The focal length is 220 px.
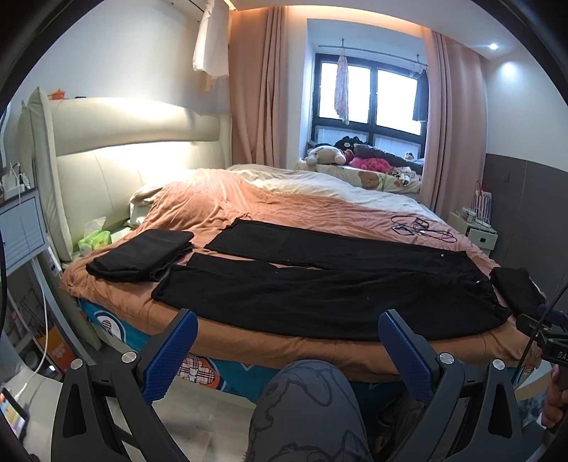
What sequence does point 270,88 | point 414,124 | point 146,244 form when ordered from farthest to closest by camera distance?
point 414,124, point 270,88, point 146,244

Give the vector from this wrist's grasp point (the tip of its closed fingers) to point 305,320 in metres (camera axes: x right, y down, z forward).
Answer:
(0.036, 0.105, 0.256)

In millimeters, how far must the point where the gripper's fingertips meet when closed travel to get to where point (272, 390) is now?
197

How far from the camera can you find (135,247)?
0.556 metres

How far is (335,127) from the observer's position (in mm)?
2334

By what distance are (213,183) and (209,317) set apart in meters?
0.870

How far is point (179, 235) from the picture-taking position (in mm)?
636

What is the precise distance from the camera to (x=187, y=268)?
521 mm

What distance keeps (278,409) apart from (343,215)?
2.947 feet

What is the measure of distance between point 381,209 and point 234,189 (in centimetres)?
82.6

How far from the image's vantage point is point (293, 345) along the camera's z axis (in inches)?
13.69

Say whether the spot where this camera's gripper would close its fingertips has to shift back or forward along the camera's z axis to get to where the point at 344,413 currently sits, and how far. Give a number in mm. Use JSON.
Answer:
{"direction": "forward", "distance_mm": 66}

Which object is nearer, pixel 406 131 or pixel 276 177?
pixel 276 177

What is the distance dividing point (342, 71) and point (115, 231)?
2.327 m

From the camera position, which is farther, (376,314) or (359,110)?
(359,110)

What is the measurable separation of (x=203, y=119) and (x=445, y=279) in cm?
176.0

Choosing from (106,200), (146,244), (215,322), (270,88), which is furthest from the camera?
(270,88)

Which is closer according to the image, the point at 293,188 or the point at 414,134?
the point at 293,188

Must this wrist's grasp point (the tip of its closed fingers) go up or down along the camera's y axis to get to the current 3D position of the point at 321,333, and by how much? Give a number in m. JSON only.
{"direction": "down", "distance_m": 0.120}

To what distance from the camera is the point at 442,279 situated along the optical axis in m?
0.471

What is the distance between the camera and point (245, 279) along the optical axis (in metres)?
0.519

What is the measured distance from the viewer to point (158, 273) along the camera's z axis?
491mm

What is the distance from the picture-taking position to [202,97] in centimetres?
133.7

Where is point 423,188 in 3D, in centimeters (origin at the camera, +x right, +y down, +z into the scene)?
(119.2, -49.0, 156.5)

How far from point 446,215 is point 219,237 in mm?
1894

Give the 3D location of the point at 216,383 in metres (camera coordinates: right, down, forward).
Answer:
(-0.164, 0.328, 0.421)

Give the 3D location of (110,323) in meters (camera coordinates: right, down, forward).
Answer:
(-0.472, 0.212, 0.418)
